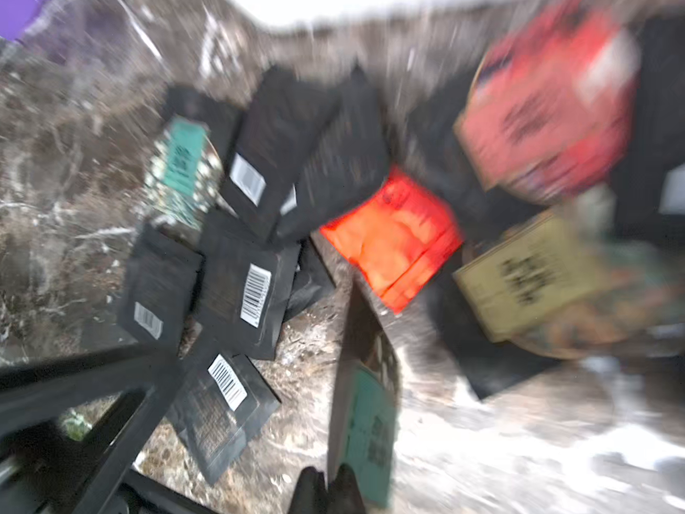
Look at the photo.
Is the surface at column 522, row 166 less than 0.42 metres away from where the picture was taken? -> Yes
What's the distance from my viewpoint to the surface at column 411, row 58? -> About 20.3 centimetres
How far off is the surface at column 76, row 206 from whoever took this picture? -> About 32.5 centimetres
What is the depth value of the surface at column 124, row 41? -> About 30.5 centimetres
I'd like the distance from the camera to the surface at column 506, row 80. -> About 18.1 centimetres
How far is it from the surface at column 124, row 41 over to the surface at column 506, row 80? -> About 31.1 centimetres
